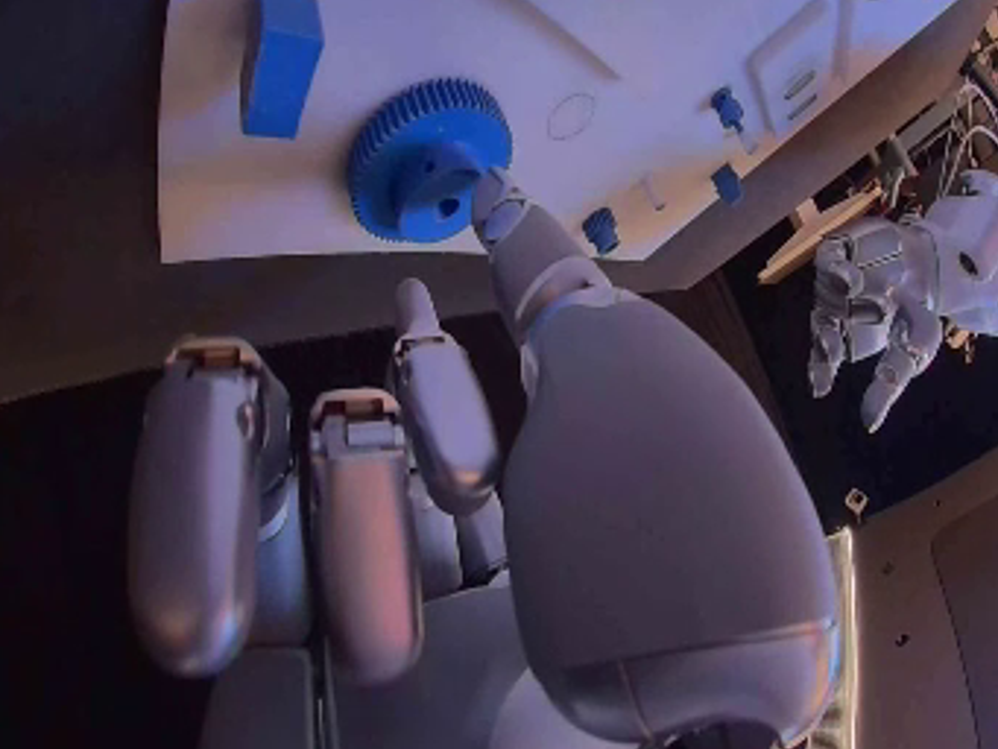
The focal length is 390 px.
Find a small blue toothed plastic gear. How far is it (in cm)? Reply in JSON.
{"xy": [428, 159], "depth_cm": 11.2}
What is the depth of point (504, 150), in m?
0.13
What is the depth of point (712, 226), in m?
0.42
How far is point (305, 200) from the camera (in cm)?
12.1
